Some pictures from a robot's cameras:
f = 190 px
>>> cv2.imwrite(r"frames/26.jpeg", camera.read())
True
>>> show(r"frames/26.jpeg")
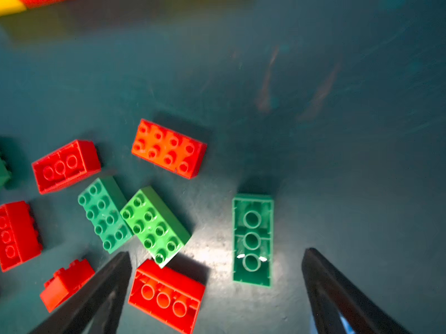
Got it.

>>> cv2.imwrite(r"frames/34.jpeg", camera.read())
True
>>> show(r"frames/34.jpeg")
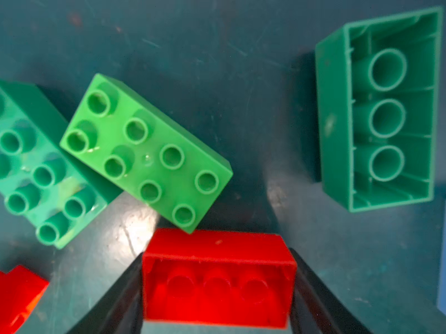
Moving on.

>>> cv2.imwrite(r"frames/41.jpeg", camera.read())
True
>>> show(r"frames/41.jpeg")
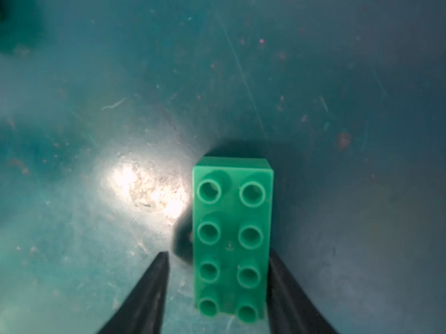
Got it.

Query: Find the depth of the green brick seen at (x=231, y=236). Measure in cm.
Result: Its depth is about 7.9 centimetres.
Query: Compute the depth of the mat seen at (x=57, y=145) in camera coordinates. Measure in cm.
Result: Close to 9.9 centimetres.
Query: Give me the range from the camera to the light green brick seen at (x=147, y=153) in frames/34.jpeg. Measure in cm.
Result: Roughly 7.3 centimetres.
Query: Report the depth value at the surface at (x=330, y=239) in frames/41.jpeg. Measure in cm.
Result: Depth: 9.7 centimetres.
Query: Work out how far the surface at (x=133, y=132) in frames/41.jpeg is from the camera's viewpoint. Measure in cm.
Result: Around 9.4 centimetres.
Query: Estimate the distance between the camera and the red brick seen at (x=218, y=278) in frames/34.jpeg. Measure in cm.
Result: I'd say 7.9 centimetres.
